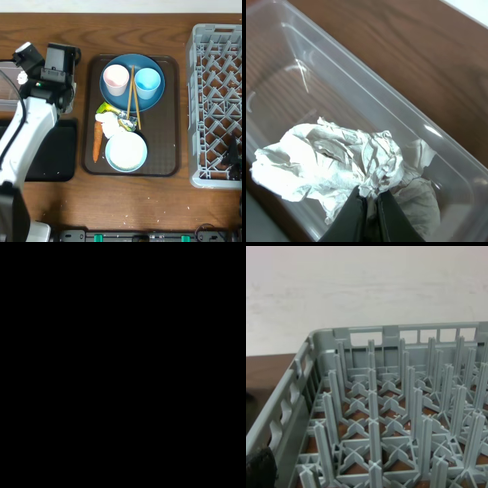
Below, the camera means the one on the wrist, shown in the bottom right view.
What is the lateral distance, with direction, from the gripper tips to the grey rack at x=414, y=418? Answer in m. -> Right by 0.029 m
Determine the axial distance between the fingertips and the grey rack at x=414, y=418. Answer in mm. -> 187 mm
